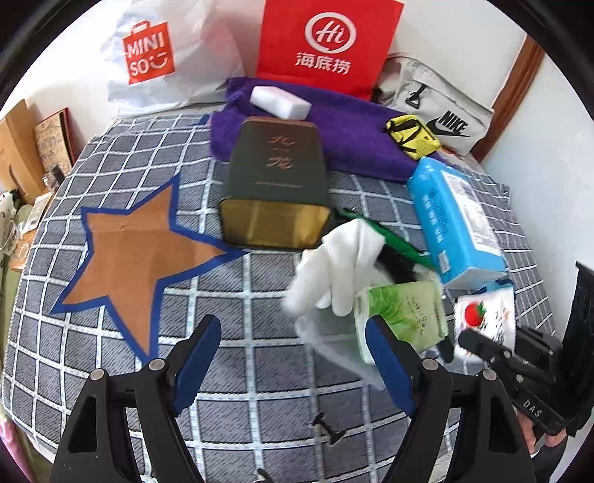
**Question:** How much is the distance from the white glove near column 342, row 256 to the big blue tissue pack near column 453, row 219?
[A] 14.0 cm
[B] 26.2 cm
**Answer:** A

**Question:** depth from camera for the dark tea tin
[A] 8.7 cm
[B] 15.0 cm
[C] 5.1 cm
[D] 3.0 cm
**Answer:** B

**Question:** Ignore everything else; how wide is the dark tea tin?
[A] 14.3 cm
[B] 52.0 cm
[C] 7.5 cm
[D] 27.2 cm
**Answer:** C

